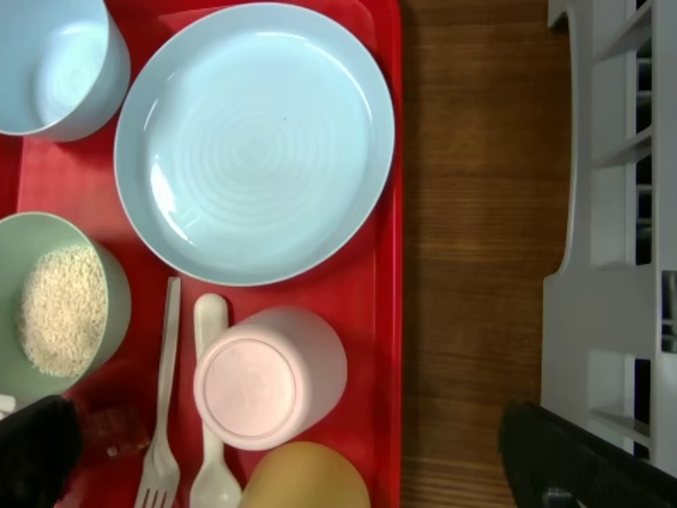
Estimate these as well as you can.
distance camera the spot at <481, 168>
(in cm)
Depth: 29.2 centimetres.
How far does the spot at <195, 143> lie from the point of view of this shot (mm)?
The depth is 309 millimetres.
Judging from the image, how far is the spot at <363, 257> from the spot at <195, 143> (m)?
Looks like 0.140 metres.
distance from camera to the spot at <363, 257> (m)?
Estimated at 0.291 metres.
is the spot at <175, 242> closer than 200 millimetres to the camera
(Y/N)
N
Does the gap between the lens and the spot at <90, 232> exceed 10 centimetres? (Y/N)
Y
